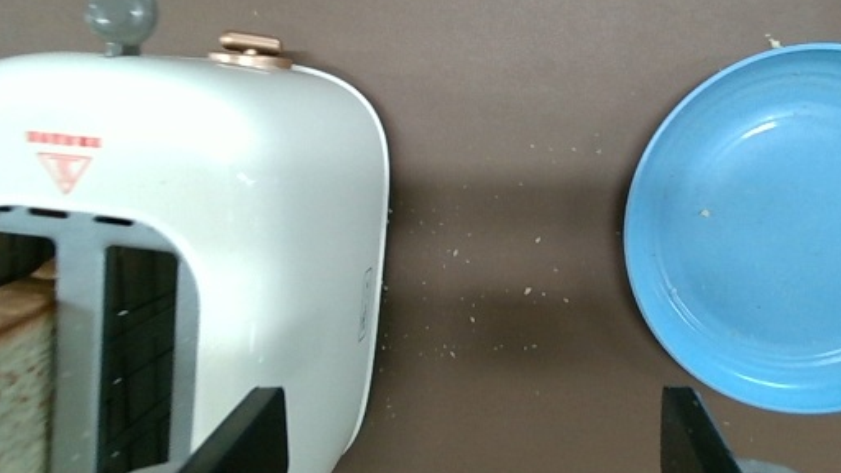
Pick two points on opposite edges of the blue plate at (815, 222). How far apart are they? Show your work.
Physical size ≈ 19.8 cm
Opposite edges: (816, 45), (816, 411)
Size in the image = 411 - 45 = 366 px
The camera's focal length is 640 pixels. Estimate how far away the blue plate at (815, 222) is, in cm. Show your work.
Depth = focal length * physical size / size in the image = 640 * 19.8 / 366 = 34.6 cm
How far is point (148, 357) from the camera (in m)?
0.238
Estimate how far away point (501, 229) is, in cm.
36.4
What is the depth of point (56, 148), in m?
0.200
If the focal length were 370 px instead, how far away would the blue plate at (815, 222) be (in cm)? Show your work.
Depth = focal length * physical size / size in the image = 370 * 19.8 / 366 = 20.0 cm
